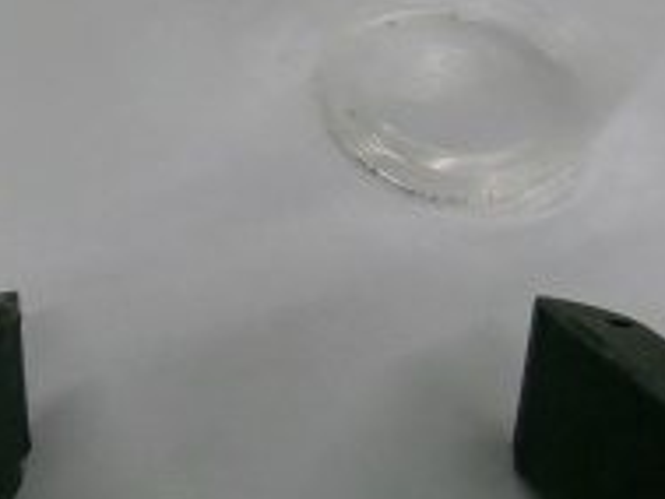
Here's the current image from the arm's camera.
Operator: Can you tell if the cup seen at (452, 96) is more than 0.2 m away from the camera? (Y/N)
Robot: N
Operator: Okay, the point at (339, 149) versus the point at (314, 363): which one's closer to the camera?
Robot: point at (314, 363)
Operator: how far the cup seen at (452, 96) from the point at (314, 363)
In metres, please.
Robot: 0.060
